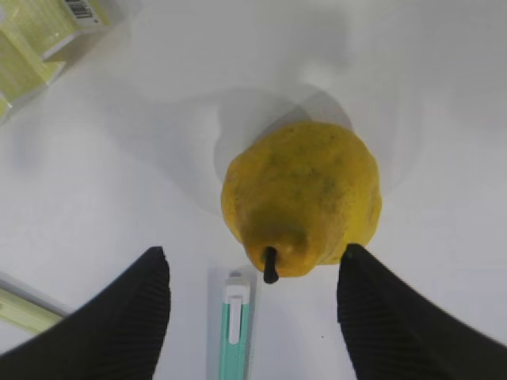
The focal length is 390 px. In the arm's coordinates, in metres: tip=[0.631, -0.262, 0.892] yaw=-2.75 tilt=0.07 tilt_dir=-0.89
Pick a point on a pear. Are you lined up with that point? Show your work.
Pear: pixel (303, 200)
Where the gripper would land: (251, 227)
Offset right in the picture ~ 0.020 m
Offset up in the picture ~ 0.006 m
Picture right, in the arm's axes = (cos(yaw), sin(yaw)) = (cos(-2.75), sin(-2.75)) = (-0.924, -0.382)
Picture up, in the arm's axes = (-sin(yaw), cos(yaw)) = (0.382, -0.924)
Move = offset right * picture right + offset up * picture up = 0.020 * (-0.924, -0.382) + 0.006 * (0.382, -0.924) = (-0.016, -0.013) m
New position = tip + move = (0.631, -0.262) + (-0.016, -0.013) = (0.615, -0.275) m
Length of the move = sqrt((-0.016)**2 + (-0.013)**2) = 0.021 m
Lined up (within 0.02 m)? 0.021 >= 0.02, so no
